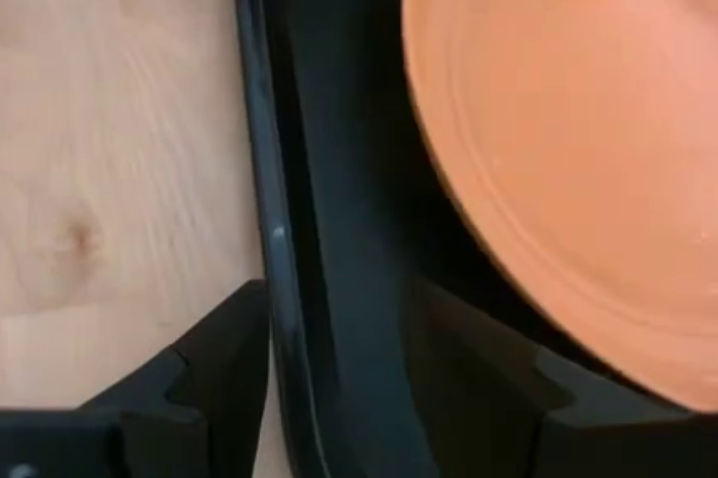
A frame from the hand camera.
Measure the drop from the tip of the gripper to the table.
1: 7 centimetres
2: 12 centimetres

1: 7 centimetres

